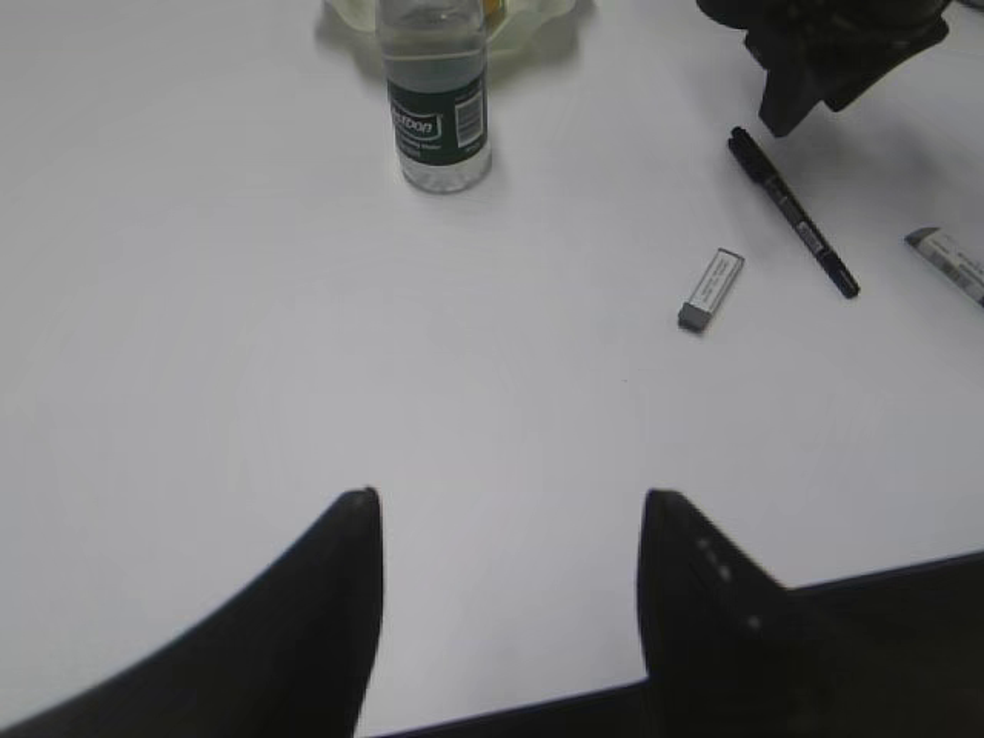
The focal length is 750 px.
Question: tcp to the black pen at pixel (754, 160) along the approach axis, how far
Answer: About 0.387 metres

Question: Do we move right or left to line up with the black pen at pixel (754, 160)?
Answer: Right

